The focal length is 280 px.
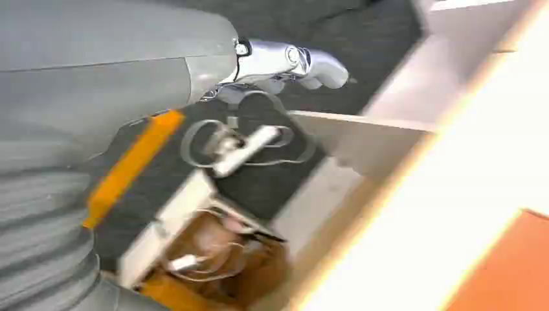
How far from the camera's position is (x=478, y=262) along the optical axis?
0.300m
